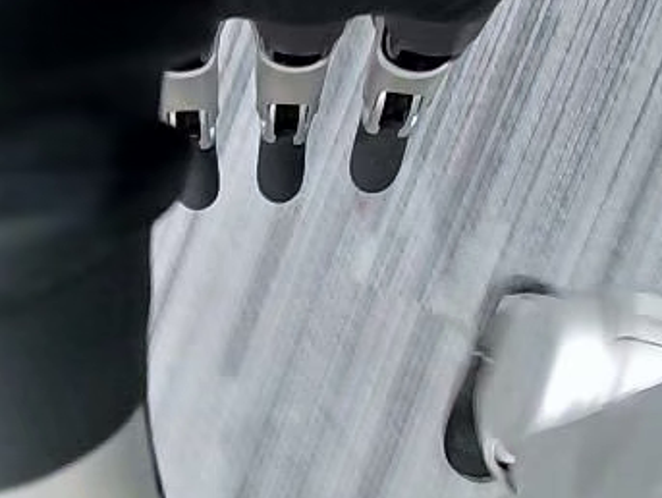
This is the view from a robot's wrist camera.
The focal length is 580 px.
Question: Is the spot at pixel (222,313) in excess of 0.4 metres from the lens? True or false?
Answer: True

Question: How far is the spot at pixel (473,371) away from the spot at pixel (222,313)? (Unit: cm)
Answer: Around 27.9 centimetres

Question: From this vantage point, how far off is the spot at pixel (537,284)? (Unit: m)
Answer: Around 0.578 metres

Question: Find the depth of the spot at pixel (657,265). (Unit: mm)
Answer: Around 554 millimetres

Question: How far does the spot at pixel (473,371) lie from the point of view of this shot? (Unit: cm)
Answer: Around 58.5 centimetres

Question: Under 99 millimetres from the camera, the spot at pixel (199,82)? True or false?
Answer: False

